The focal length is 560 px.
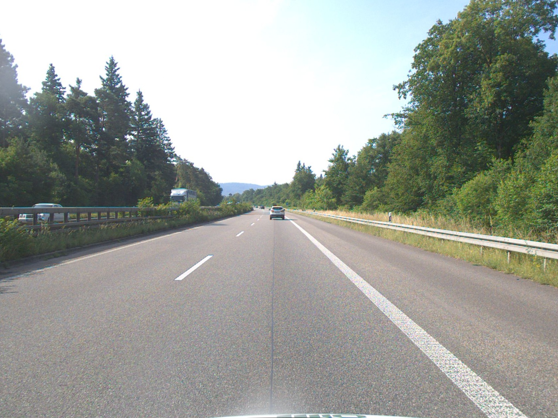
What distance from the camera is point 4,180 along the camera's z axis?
2713 inches

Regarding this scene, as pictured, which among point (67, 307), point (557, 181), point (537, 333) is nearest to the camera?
point (537, 333)

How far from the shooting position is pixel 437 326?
281 inches

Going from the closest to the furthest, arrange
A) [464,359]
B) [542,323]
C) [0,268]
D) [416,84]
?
[464,359] → [542,323] → [0,268] → [416,84]

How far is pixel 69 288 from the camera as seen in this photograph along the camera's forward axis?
34.0 feet

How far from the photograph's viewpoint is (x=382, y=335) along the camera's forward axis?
6723mm

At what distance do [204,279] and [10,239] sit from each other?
19.9 ft

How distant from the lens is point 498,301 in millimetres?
9170

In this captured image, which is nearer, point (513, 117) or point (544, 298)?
point (544, 298)

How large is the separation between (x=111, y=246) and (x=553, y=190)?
84.0 feet

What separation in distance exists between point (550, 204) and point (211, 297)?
92.0 ft

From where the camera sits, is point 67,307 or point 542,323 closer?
point 542,323

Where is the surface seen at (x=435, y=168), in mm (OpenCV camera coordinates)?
(17480, -4359, 62406)

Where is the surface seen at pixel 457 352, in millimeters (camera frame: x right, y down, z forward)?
(1874, 1442, 5886)

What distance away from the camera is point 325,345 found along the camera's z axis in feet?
20.3

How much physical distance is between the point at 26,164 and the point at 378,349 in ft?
246

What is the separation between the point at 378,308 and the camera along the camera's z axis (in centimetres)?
843

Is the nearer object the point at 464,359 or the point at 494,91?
the point at 464,359

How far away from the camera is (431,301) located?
29.5ft

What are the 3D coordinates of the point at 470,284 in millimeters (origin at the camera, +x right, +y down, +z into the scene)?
(3817, 1431, 11120)

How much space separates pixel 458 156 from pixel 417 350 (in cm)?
5734

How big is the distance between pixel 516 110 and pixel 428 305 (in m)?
58.2

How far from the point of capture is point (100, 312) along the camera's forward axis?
809 cm
